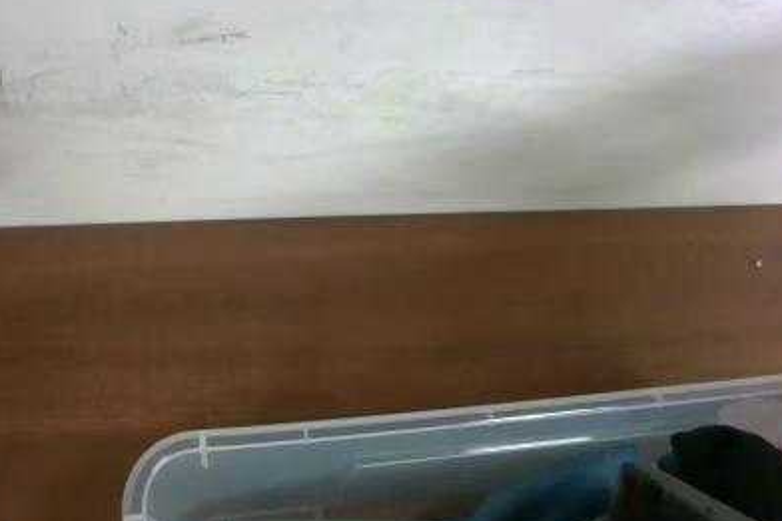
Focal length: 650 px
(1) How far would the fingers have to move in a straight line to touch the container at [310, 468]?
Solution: approx. 201 millimetres
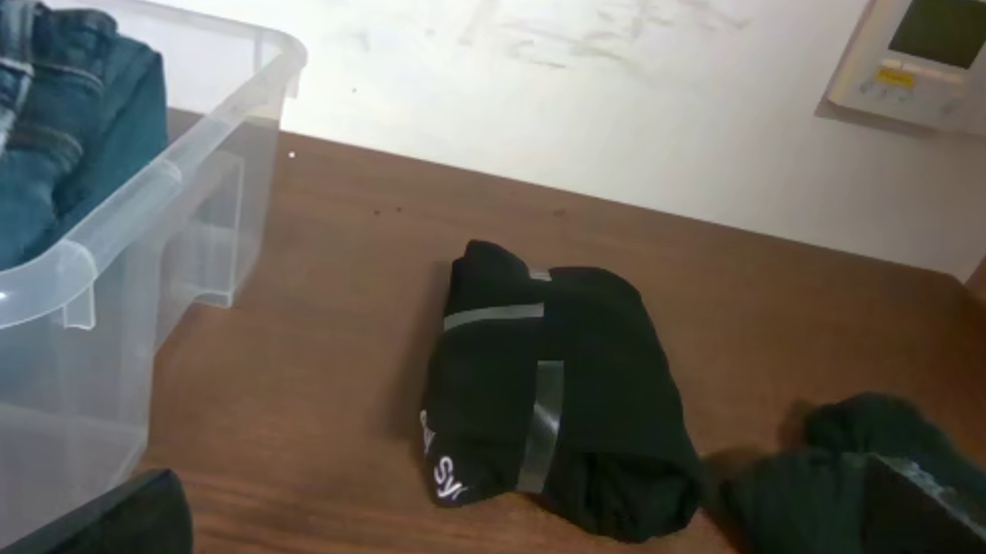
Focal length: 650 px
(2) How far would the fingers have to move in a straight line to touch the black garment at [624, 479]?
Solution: approx. 208 millimetres
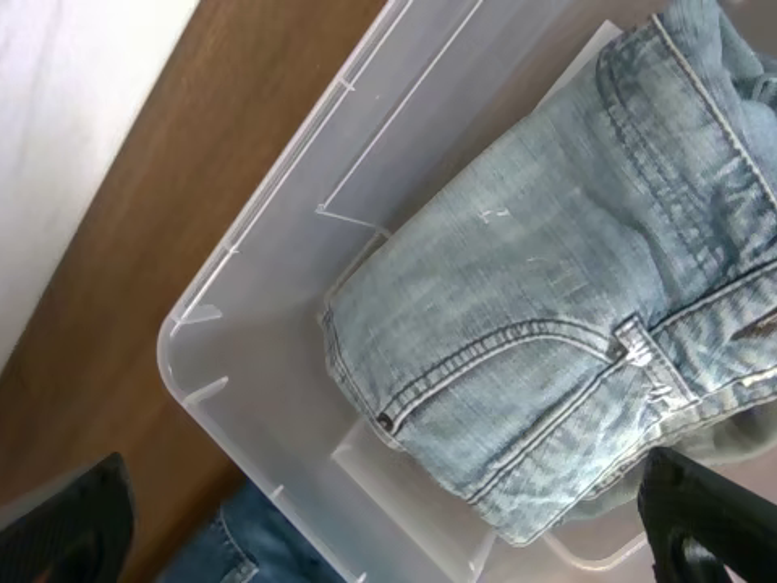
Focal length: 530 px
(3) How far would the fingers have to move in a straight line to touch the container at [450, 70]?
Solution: approx. 234 millimetres
